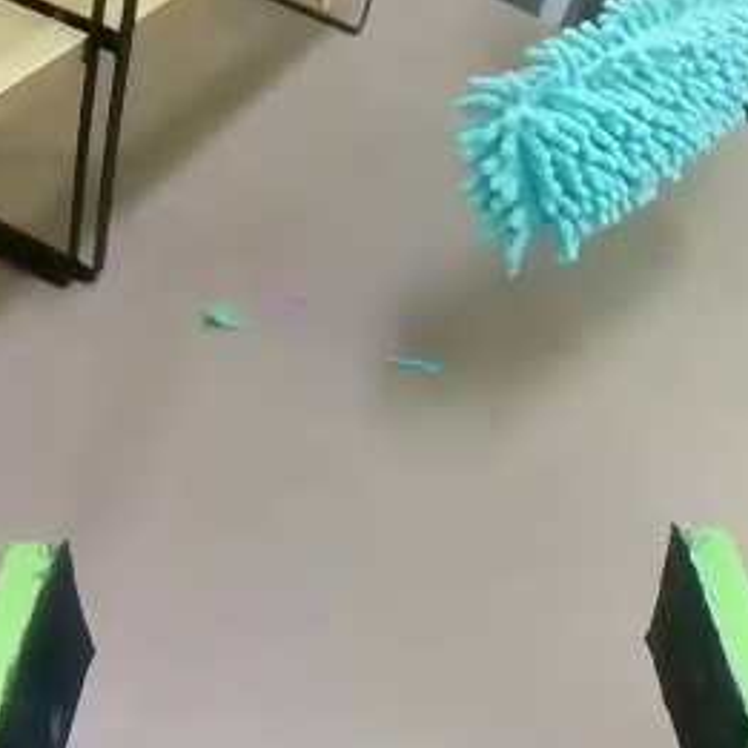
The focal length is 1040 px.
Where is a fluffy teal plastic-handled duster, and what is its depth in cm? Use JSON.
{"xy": [571, 141], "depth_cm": 49.9}
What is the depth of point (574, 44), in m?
0.535
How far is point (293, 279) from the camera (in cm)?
62.6
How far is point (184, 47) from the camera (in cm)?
79.2
